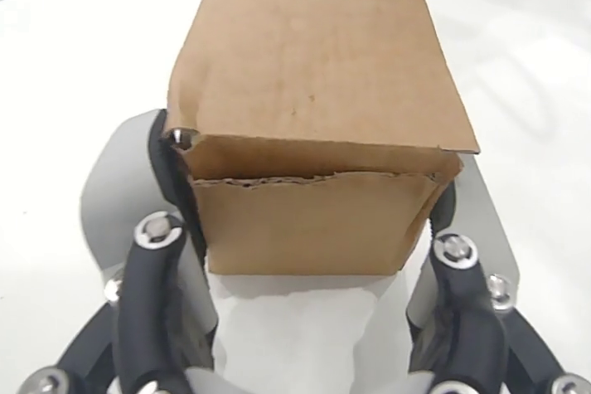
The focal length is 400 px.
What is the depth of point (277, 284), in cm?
16.1
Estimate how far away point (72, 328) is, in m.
0.144
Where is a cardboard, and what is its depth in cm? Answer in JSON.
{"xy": [320, 108], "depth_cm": 10.3}
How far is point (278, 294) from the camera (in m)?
0.159
